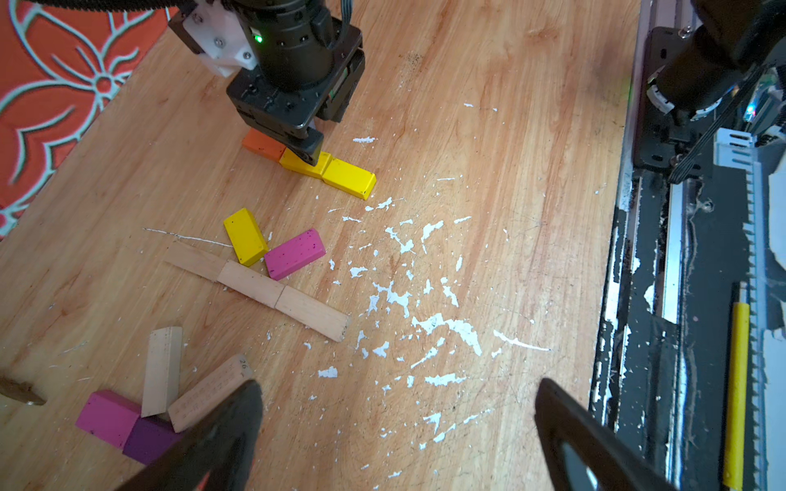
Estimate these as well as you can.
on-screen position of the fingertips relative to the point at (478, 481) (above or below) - above
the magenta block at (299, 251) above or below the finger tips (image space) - above
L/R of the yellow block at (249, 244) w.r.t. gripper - left
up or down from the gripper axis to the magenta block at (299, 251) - down
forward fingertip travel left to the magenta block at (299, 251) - 7.7in
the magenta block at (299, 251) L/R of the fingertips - left
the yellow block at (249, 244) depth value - 12.1in
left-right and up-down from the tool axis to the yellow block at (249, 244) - left: 6.5in and down: 2.3in
